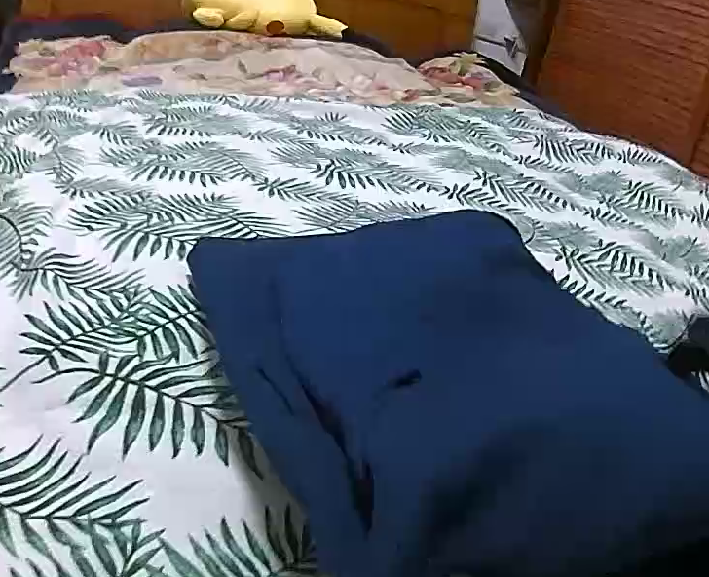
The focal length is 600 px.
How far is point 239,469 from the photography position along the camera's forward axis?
25.7 centimetres

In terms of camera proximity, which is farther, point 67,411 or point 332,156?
point 332,156

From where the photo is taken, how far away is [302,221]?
1.803 feet

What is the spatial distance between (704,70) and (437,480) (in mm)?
1414

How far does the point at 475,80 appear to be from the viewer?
1.749m

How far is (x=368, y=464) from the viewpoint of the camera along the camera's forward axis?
0.192 m

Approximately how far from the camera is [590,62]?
5.219ft

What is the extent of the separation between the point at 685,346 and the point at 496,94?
1.564 metres

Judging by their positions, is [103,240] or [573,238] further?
[573,238]

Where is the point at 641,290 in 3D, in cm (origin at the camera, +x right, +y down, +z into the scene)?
(29.0, -0.9, 56.7)

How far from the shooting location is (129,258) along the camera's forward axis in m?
0.425

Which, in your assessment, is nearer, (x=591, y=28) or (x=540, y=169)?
(x=540, y=169)

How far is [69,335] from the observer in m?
0.330

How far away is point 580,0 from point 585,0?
0.065 ft

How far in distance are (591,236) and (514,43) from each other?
1804 millimetres

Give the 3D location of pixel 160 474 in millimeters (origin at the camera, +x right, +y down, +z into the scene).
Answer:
(-87, 78, 246)

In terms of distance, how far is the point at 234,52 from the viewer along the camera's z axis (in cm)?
149.7

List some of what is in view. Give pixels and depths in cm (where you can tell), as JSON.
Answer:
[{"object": "leaf-print bedspread", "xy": [34, 476], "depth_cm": 23.2}, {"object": "navy garment", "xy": [502, 417]}]
